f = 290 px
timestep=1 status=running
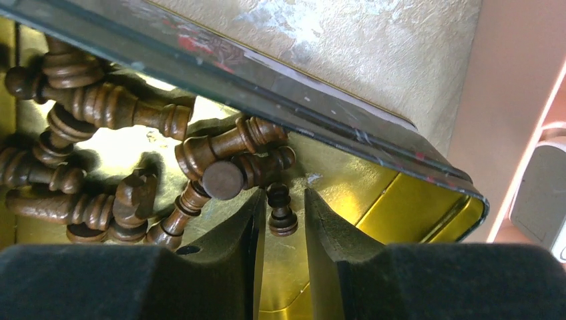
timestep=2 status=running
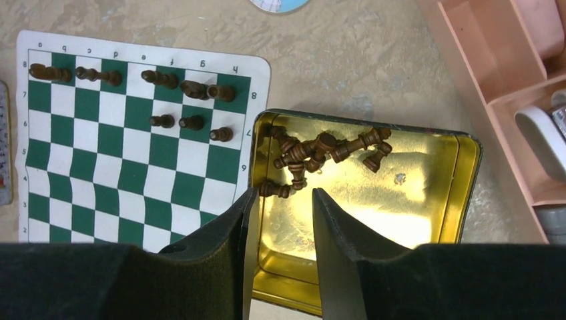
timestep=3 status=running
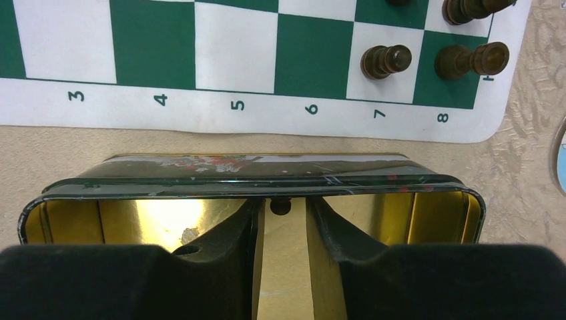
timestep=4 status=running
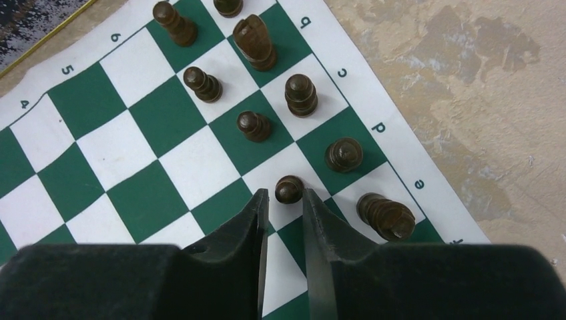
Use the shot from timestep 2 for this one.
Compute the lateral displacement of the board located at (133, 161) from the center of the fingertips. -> In the left-right direction, the board located at (133, 161) is displaced from the claw by 17.8 cm left.
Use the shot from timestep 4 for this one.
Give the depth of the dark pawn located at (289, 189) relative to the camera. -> The depth of the dark pawn located at (289, 189) is 15.3 cm.
